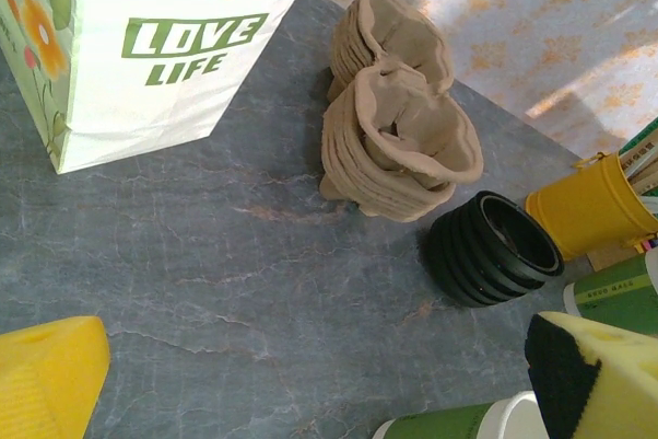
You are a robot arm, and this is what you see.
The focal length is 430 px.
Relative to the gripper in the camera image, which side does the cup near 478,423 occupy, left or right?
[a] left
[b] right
b

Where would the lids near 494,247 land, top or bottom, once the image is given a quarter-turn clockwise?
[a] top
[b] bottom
b

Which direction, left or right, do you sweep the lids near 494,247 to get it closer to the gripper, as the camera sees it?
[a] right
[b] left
b

